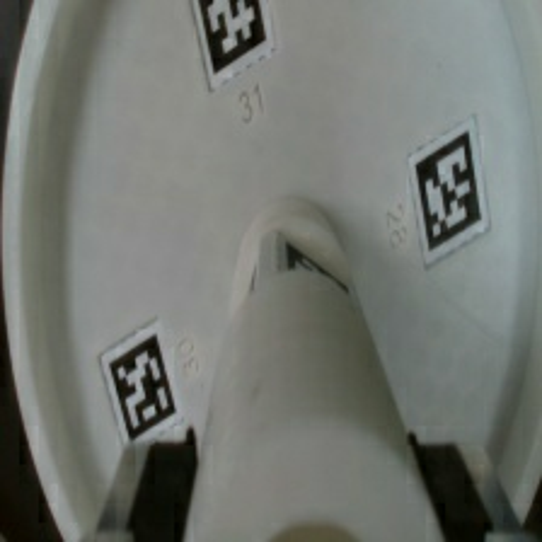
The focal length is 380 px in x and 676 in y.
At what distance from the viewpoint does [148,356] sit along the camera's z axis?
0.15 metres

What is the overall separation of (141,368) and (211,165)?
54 mm

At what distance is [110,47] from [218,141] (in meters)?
0.04

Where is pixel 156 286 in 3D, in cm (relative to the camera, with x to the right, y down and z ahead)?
(-4.6, 0.4, 14.8)

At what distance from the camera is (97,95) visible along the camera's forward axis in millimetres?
139

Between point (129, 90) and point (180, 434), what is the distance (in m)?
0.08

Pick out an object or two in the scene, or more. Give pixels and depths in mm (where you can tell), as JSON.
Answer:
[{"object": "disc", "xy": [97, 218], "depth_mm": 145}, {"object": "leg", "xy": [303, 364]}]

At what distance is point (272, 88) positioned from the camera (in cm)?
13.9

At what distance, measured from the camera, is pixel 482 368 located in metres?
0.15

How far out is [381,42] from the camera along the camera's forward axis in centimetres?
13.7

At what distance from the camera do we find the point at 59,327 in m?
0.15

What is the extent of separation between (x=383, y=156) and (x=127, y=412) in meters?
0.12

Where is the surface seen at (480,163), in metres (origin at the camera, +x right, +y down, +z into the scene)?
(0.076, -0.022, 0.142)

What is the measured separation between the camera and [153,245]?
14.6cm

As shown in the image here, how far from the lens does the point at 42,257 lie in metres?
0.14
